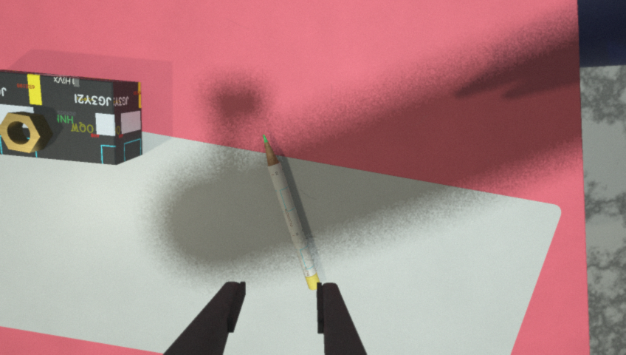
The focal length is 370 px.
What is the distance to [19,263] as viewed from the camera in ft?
1.137

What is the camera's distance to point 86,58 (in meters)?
0.300

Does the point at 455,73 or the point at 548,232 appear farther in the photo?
the point at 548,232

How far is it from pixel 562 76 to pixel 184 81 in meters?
0.301

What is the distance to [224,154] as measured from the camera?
12.42 inches

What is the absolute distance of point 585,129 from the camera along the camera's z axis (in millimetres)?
1096

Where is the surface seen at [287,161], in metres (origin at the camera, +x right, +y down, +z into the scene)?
(-0.022, -0.013, 0.316)

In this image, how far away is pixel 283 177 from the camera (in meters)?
0.310

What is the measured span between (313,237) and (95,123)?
0.634 feet

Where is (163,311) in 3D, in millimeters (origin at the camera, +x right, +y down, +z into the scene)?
(-143, 128, 355)

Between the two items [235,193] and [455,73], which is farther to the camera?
[235,193]

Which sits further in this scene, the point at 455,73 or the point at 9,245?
the point at 9,245

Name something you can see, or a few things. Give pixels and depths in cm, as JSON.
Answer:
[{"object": "nut", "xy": [17, 134], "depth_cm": 26.7}, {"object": "box", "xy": [77, 115], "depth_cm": 26.8}, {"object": "marker", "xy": [291, 217], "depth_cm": 31.6}]

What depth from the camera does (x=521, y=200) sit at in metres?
0.318

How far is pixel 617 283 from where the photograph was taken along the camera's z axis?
1214 millimetres

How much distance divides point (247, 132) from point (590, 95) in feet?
3.814

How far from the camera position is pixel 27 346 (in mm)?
369

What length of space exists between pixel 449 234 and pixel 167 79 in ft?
0.895
